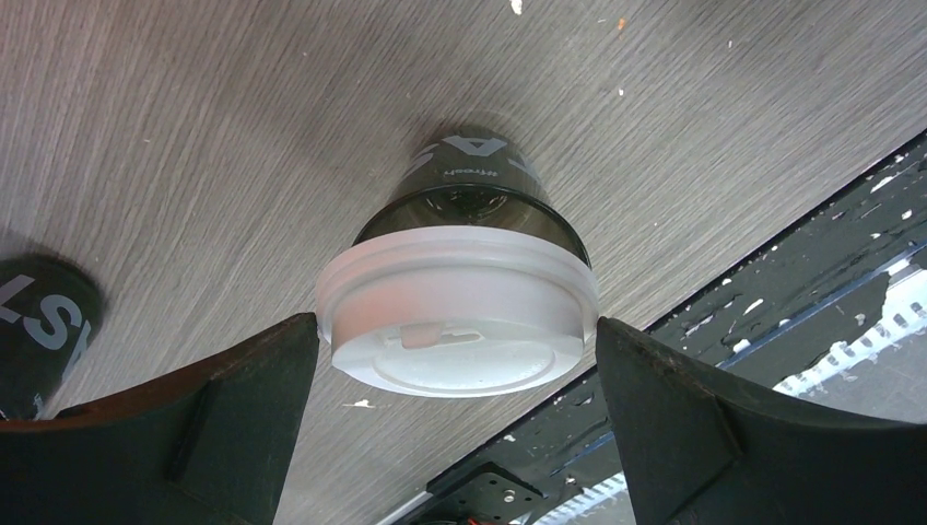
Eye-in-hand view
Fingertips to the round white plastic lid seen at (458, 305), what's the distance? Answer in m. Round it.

It's 0.03 metres.

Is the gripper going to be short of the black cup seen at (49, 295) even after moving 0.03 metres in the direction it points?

Yes.

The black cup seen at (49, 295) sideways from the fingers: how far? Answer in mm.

223 millimetres left, approximately.

